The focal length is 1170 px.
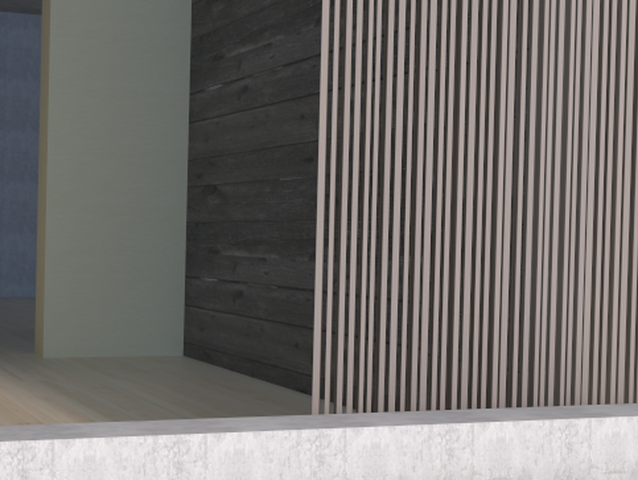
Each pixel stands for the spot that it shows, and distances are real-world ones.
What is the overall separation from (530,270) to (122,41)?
3.70m

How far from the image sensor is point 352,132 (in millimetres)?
4741

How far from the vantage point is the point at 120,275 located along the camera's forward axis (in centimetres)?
625

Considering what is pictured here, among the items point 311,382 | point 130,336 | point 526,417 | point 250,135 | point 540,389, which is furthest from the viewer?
point 130,336

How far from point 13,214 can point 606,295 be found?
28.9ft

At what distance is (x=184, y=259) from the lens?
6.42 meters

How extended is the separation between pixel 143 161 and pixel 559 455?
12.6 ft

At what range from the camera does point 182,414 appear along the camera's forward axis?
14.3 ft

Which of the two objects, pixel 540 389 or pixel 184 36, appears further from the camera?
pixel 184 36

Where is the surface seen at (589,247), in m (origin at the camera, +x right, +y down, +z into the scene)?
(0.70, 0.02, 3.18)

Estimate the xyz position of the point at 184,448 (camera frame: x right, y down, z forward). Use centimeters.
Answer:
(-28, 44, 246)

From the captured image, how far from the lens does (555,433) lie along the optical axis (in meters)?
2.89

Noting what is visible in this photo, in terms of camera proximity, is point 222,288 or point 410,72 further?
point 222,288

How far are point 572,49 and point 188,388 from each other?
258cm

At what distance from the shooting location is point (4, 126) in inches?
438

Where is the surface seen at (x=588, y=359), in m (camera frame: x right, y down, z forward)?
(0.70, 0.31, 3.19)

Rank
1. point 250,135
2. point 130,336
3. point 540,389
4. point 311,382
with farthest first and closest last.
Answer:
point 130,336 > point 250,135 > point 311,382 > point 540,389

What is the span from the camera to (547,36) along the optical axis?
3106mm

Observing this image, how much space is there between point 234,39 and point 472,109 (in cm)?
303

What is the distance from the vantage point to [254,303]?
5.57 m

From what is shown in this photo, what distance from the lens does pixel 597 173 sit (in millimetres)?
3210

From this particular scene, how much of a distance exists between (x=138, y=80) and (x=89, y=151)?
0.48 m

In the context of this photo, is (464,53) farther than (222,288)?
No
